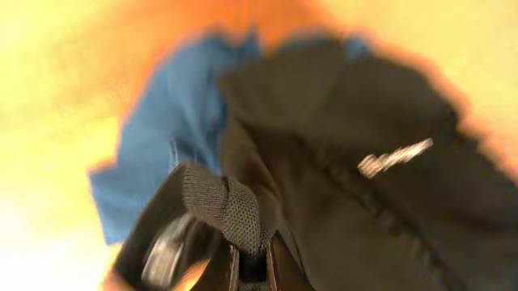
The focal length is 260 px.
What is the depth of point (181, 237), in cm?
9.8
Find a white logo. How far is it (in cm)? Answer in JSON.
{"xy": [373, 165], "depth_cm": 29.0}
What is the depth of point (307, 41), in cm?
34.2
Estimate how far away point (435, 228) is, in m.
0.271
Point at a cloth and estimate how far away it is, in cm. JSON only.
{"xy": [173, 128], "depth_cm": 28.4}
